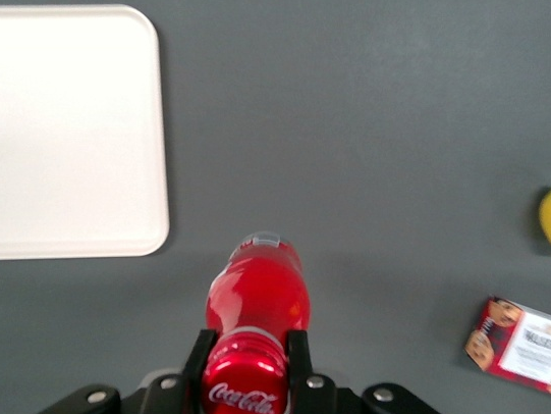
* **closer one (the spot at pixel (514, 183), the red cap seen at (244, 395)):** red cap seen at (244, 395)
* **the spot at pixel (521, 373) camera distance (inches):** 16.6
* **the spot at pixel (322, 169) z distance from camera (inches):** 16.7
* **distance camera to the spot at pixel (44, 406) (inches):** 17.5
